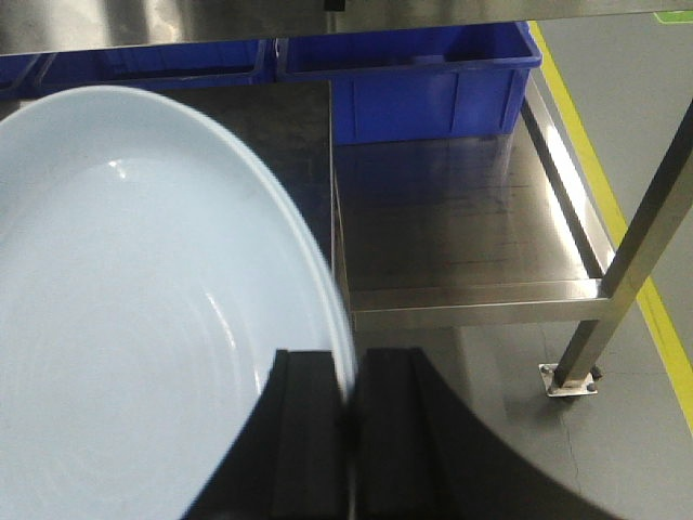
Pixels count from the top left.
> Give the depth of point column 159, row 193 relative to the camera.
17.3 cm
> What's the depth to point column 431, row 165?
106.0 cm
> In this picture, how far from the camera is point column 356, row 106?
103.2 cm
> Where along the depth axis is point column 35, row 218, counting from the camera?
18.6 cm
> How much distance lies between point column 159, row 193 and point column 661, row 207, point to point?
68.7 cm
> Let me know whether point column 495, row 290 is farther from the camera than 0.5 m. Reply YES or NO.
YES
